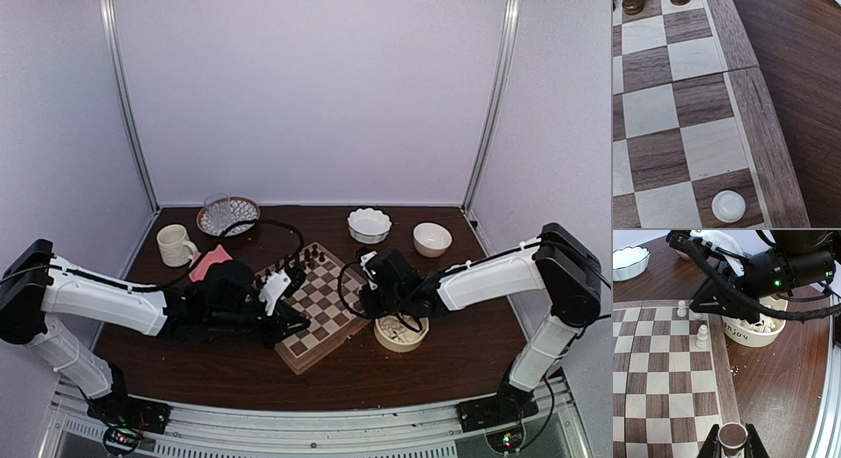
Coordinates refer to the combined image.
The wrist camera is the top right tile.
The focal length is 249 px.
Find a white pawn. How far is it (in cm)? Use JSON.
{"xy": [728, 206], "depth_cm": 11.2}
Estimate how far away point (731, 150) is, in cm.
13.0
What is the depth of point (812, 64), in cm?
18.8
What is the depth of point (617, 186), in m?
0.117
